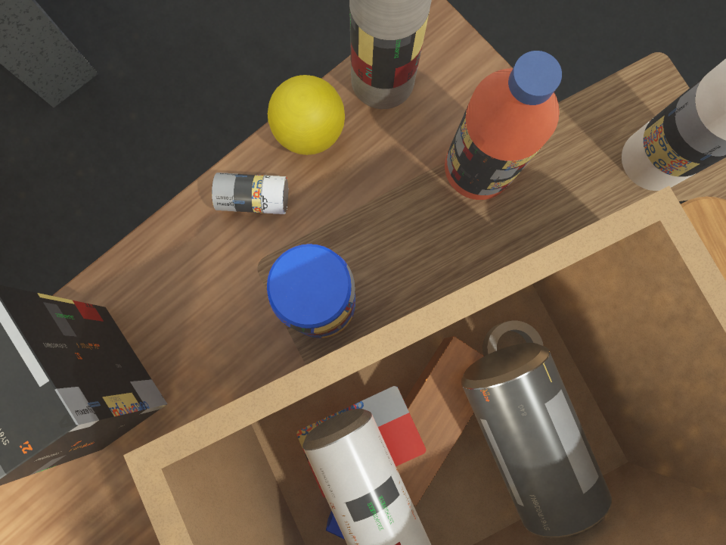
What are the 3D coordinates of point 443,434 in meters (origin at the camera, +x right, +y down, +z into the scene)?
(0.061, 0.123, 0.427)

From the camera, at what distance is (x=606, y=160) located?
1.705 ft

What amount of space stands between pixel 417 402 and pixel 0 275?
4.651ft

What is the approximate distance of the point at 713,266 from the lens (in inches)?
11.07

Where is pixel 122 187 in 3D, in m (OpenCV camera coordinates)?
(-0.639, -0.226, 1.491)

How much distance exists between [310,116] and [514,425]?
0.283m

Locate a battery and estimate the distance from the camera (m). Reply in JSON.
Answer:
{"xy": [249, 193], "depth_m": 0.479}

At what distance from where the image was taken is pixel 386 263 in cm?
50.3

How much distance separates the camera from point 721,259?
35.3 cm

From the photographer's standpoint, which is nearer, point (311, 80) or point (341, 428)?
point (341, 428)

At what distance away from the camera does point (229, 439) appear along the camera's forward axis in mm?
394

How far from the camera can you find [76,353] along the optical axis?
385mm

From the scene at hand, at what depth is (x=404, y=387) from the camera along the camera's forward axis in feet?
1.587

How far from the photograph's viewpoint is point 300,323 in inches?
14.42

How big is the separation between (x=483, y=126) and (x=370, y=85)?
0.136 metres

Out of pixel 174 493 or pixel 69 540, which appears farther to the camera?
pixel 69 540

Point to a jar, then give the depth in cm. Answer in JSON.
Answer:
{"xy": [312, 291], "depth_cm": 37.0}

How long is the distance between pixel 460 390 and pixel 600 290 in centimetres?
12.7

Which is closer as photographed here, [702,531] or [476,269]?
[702,531]
